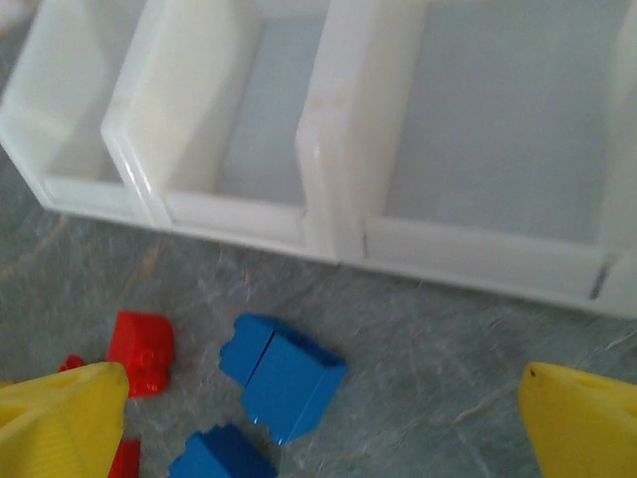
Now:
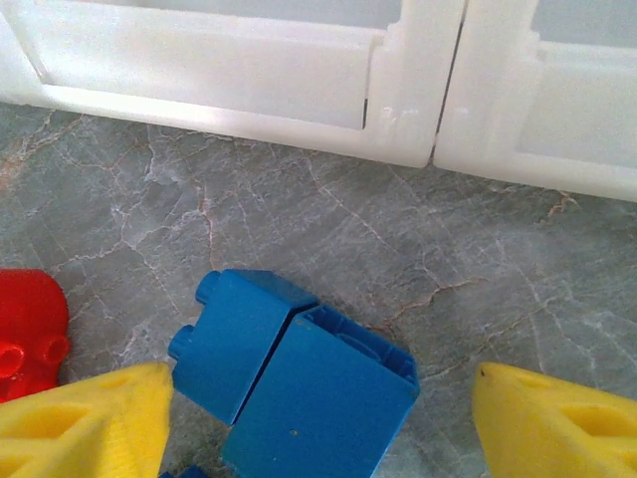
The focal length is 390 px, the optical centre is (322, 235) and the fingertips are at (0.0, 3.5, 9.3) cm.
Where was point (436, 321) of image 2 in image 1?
[360, 344]
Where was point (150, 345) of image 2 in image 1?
[213, 355]
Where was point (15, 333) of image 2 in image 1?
[150, 345]
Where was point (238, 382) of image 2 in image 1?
[248, 367]
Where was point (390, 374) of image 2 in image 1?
[316, 360]
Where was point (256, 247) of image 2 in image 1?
[271, 303]
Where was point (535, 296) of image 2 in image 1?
[411, 331]
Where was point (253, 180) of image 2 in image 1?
[270, 267]
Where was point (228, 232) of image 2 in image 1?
[257, 294]
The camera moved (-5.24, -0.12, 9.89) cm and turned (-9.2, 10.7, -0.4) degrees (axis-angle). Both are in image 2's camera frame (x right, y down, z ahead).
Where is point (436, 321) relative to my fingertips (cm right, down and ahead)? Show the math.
In image 1: (360, 344)
Lens distortion: small
Without the rotation = (360, 344) rotated by (9.2, -10.7, 0.4) degrees = (286, 279)
Shift in x = 286 - 436 = -150 px
Pixels from centre = 286 - 322 = -36 px
Depth = (focal length · move right - pixels from centre · move ahead) / shift = (390 · (-5.24) - (-36) · 9.89) / (-150) = (-2043.6 - (-356.04)) / (-150) = -1687.56 / (-150) = 11.3 cm
Right of the camera = (x - centre x) · depth / focal length = (436 - 322) · 11.3 / 390 = 3.3 cm
Down from the camera = (y - centre y) · depth / focal length = (321 - 235) · 11.3 / 390 = 2.5 cm
Offset = (right, down, depth) - fingertips = (3.3, 2.5, 11.3) - (0.0, 3.5, 9.3) = (3.3, -1.0, 2.0) cm
Would the fingertips close on that exact spot? no
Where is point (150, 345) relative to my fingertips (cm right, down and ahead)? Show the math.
In image 1: (213, 355)
Lens distortion: small
Without the rotation = (213, 355) rotated by (9.2, -10.7, 0.4) degrees = (134, 294)
Shift in y = 294 - 345 = -51 px
Pixels from centre = 294 - 235 = 59 px
Depth = (focal length · move down - pixels from centre · move ahead) / shift = (390 · (-0.12) - 59 · 9.89) / (-51) = (-46.8 - 583.51) / (-51) = -630.31 / (-51) = 12.4 cm
Right of the camera = (x - centre x) · depth / focal length = (150 - 322) · 12.4 / 390 = -5.5 cm
Down from the camera = (y - centre y) · depth / focal length = (345 - 235) · 12.4 / 390 = 3.5 cm
Offset = (right, down, depth) - fingertips = (-5.5, 3.5, 12.4) - (0.0, 3.5, 9.3) = (-5.5, 0.0, 3.1) cm
Would the fingertips close on that exact spot? no
